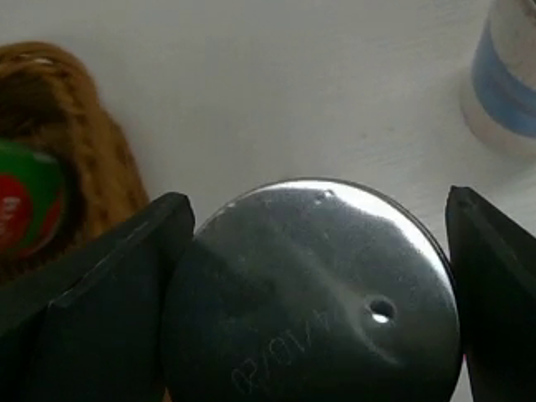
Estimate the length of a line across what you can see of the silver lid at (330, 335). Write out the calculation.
Actual size ≈ 5.0 cm
Edges: (164, 356), (459, 319)
Size in the image = √((459 - 164)² + (356 - 319)²) = 297 px
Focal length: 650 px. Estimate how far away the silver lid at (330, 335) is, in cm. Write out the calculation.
Distance = focal length · actual size / size in the image = 650 · 5.0 / 297 = 10.9 cm
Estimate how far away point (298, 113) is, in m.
0.337
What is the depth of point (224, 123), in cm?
33.8
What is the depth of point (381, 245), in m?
0.109
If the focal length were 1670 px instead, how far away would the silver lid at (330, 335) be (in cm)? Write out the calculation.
Distance = focal length · actual size / size in the image = 1670 · 5.0 / 297 = 28.1 cm
